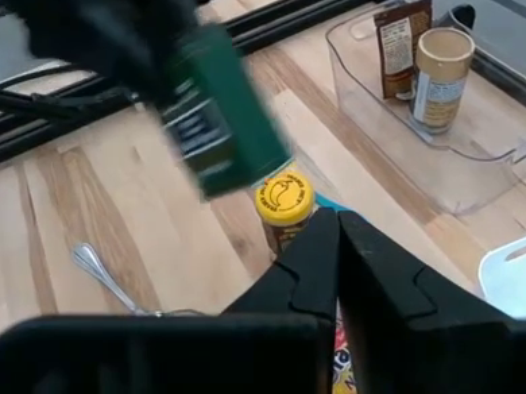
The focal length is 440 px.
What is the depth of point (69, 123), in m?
0.588
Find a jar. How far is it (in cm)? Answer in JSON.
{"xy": [286, 193], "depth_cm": 36.5}
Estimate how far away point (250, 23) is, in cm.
70.3
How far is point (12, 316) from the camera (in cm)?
42.9
